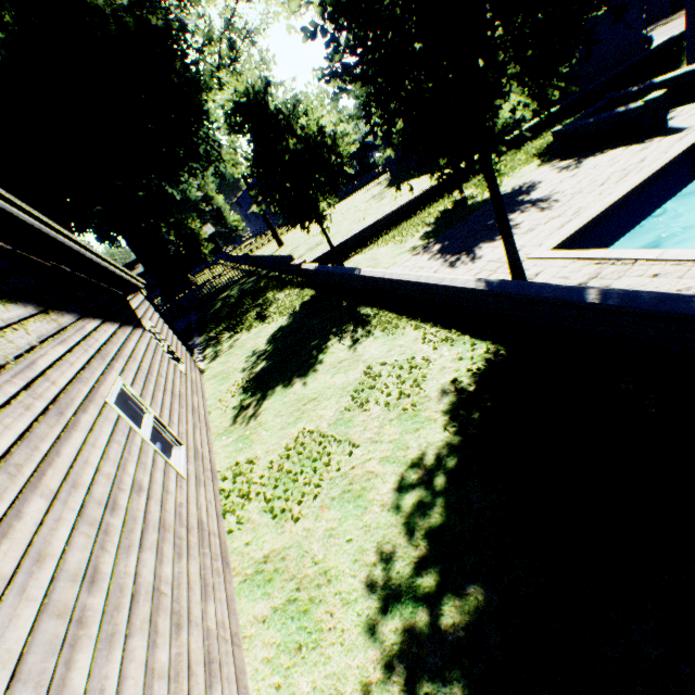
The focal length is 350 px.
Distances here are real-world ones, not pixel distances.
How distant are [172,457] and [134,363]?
1907mm

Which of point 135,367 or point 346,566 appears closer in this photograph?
point 346,566

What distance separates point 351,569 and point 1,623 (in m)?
2.95

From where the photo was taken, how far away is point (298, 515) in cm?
489

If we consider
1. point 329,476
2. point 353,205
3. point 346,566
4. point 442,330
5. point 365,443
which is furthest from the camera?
point 353,205

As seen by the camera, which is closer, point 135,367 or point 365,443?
point 365,443

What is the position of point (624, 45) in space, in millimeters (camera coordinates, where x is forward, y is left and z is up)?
(23594, -18838, 20534)

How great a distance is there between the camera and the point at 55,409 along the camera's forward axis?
340 centimetres

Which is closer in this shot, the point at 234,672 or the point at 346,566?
the point at 234,672

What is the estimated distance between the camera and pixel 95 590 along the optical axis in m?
2.49

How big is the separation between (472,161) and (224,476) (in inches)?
276

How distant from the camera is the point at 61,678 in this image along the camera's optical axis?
1.93 meters

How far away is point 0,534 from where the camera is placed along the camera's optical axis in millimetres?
2127

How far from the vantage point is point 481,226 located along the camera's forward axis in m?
11.5

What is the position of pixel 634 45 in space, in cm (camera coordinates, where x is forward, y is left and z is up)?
(2397, -1981, 2086)

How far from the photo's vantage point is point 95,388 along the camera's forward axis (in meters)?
4.40

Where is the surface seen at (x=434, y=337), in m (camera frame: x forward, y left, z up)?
(7.08, -1.78, 0.21)

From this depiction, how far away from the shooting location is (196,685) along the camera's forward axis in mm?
2771

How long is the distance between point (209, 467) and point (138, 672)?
13.7 feet

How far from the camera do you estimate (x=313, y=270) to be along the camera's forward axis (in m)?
14.6

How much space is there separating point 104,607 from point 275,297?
15.2m

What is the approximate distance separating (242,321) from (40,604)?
14.2m

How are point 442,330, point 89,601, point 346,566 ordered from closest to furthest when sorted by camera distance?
point 89,601, point 346,566, point 442,330
